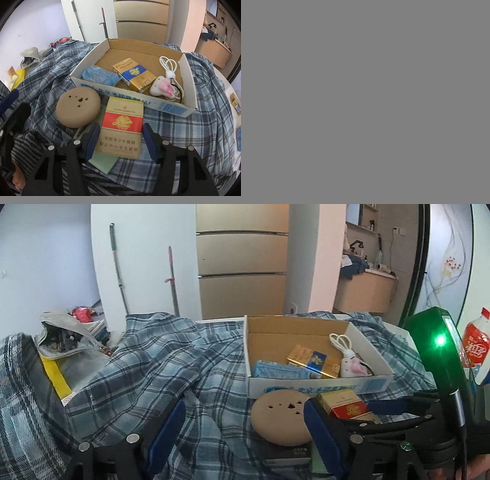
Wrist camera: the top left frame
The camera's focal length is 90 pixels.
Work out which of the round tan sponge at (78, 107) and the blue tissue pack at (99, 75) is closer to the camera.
The round tan sponge.
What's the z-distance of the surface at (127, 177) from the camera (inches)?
4.0 in.
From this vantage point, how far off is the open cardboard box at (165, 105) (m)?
0.133 m.
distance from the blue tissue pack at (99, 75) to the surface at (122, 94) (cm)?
6.1 cm.
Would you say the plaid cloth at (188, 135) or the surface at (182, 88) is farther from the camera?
The surface at (182, 88).
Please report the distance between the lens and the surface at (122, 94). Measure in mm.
146 mm.
